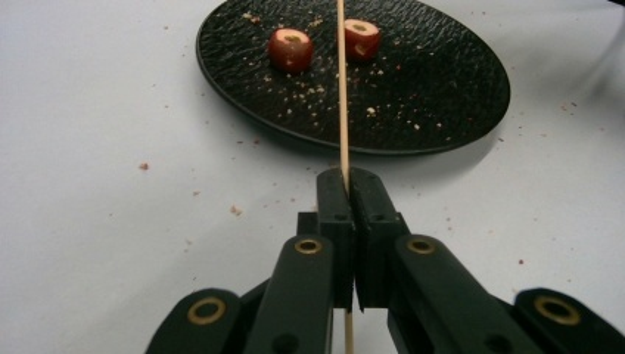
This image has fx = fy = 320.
Prompt: Please compute the straight-line distance between point (117, 283) and point (142, 89). (in inches) Return JSON.
Response: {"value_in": 5.0}

Prompt: what depth is point (117, 283) at
(in inches) Return JSON.
Response: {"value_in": 4.9}

Prompt: Camera-to-point (565, 300) range? (in inches) Return JSON.
Response: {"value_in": 2.3}

Prompt: Work out whether point (98, 186) or point (605, 211) is the more distant one. Return JSON.
Response: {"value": "point (605, 211)"}

Prompt: Estimate depth: point (142, 89). (in inches) Return JSON.
Response: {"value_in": 7.8}

Prompt: need distance point (314, 46) to point (98, 186)
(in inches) Return JSON.
Response: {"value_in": 6.6}

Prompt: Which is the closer of the two, point (605, 216) or point (314, 46)? Return JSON.
Response: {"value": "point (605, 216)"}

Prompt: Report the point-to-point distance between point (605, 211) and point (565, 300). (in inches) Return JSON.
Response: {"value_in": 6.5}

